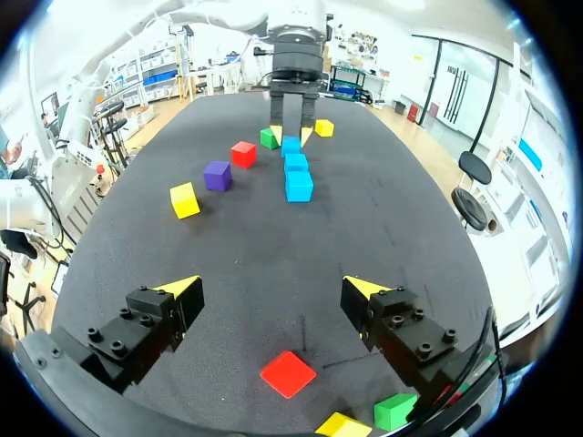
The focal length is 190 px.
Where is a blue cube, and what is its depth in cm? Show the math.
Pixel: (298, 181)
Edges: (299, 171), (299, 201)
Apparent size = 201 - 171 = 30 px
Actual size ≈ 4.0 cm
Depth = focal length * actual size / apparent size = 190 * 4.0 / 30 = 25.3 cm
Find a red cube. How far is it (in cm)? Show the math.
Pixel: (243, 152)
Edges: (231, 154), (256, 154)
Apparent size = 256 - 231 = 25 px
Actual size ≈ 4.0 cm
Depth = focal length * actual size / apparent size = 190 * 4.0 / 25 = 30.4 cm
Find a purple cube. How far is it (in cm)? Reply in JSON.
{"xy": [217, 172], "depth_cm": 24.4}
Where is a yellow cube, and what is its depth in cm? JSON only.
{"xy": [183, 196], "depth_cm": 21.2}
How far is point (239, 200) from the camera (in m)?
0.254
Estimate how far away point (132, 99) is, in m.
3.199
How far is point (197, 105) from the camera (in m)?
0.547
